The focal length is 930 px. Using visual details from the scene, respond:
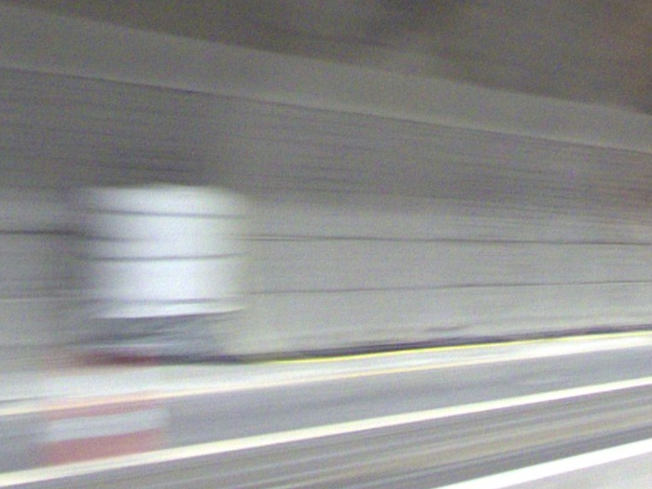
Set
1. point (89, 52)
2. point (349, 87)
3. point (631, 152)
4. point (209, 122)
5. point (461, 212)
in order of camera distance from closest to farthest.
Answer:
point (89, 52)
point (209, 122)
point (349, 87)
point (461, 212)
point (631, 152)

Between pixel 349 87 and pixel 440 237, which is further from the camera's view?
pixel 440 237

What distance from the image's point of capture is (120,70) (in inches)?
408

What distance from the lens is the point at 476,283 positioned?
46.8ft

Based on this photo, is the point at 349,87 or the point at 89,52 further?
the point at 349,87

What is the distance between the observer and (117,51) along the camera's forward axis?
10269 millimetres

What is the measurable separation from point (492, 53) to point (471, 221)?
98.6 inches

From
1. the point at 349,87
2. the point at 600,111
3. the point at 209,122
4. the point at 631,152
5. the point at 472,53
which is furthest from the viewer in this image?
the point at 631,152

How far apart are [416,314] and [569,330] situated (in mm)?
2575

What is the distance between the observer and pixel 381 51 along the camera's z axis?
12.3 meters

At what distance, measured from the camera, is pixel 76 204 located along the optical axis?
10.4 metres

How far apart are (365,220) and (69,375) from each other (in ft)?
16.4

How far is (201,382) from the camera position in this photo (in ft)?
31.1

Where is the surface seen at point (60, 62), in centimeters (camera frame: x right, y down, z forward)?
(-281, -186, 993)

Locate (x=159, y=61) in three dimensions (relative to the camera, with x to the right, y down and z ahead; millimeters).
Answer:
(-1892, -2002, 10618)

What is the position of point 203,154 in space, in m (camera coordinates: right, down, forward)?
(-1.48, -1.05, 11.31)

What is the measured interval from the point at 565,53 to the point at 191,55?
6.45m

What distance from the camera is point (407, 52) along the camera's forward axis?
1259cm

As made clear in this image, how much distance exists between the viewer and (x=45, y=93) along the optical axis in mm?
10044

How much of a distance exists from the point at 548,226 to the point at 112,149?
26.0ft

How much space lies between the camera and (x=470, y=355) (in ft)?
39.1

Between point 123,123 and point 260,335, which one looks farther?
point 260,335

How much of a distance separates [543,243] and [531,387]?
20.7 feet
